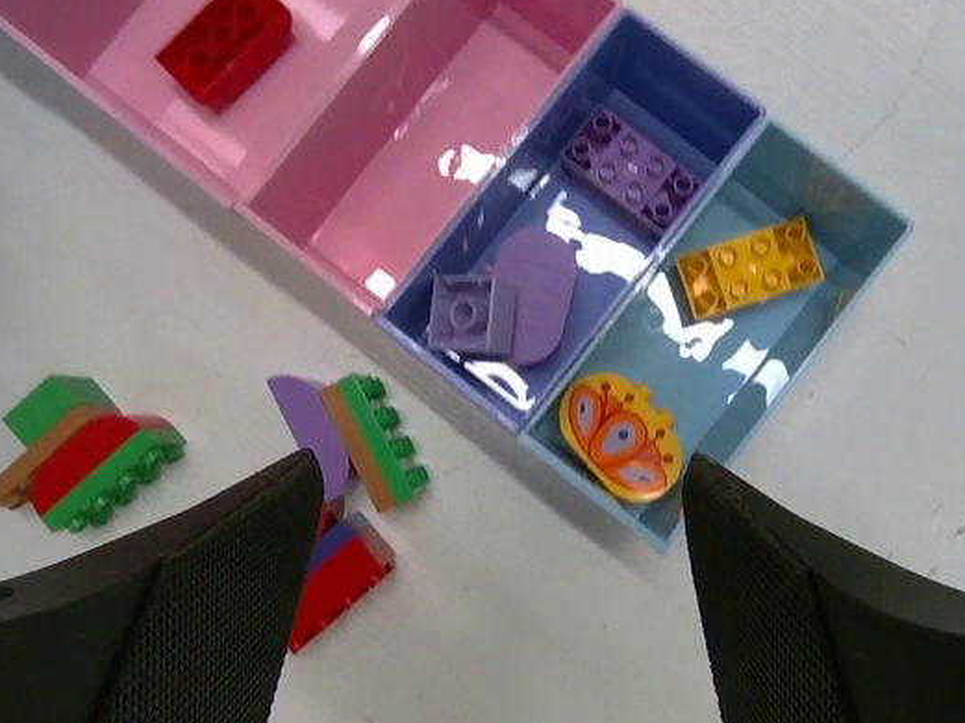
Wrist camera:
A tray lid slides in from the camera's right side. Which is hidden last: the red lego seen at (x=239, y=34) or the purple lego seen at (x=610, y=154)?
the red lego
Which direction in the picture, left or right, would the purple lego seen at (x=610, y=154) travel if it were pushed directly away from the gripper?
right
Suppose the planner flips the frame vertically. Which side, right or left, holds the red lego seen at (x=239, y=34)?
left
